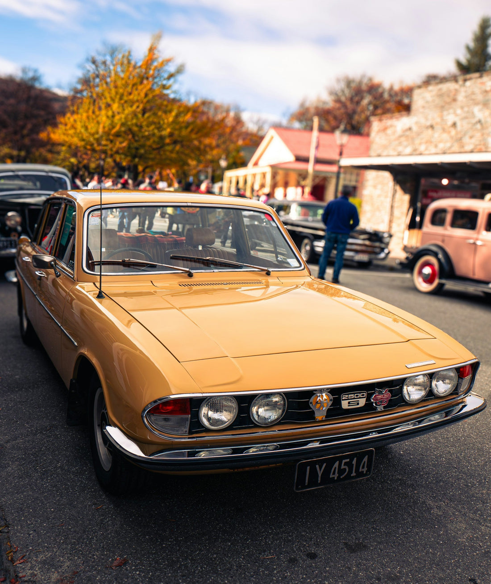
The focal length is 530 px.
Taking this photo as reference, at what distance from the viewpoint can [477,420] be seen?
422 centimetres

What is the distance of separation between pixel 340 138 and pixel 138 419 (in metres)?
17.2

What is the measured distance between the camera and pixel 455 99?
18.2m

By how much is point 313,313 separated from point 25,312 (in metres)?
3.31

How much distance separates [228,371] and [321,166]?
3926 centimetres

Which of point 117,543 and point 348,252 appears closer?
point 117,543

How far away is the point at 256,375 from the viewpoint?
230 cm

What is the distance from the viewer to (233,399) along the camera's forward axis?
2.25 m

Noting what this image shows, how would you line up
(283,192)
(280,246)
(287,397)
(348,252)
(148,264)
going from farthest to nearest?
(283,192) → (348,252) → (280,246) → (148,264) → (287,397)

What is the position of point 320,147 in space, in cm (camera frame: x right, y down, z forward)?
(592, -1146, 4166)

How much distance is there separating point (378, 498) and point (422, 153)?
1756cm

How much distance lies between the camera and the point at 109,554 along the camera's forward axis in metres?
2.36

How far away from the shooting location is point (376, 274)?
13.7 m

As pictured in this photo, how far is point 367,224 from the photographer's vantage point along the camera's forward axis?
74.0 ft

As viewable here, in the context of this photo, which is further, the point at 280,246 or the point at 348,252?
the point at 348,252

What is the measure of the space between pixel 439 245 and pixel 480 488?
8.18 m

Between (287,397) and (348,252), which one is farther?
(348,252)

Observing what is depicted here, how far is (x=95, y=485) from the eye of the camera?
2920mm

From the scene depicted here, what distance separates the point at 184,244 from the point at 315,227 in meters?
11.2

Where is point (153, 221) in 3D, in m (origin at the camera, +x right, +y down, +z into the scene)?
(-0.65, -0.50, 3.72)

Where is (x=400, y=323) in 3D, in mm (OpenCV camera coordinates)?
(927, 191, 3146)

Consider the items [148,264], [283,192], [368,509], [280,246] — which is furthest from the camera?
[283,192]

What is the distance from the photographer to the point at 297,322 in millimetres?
2906
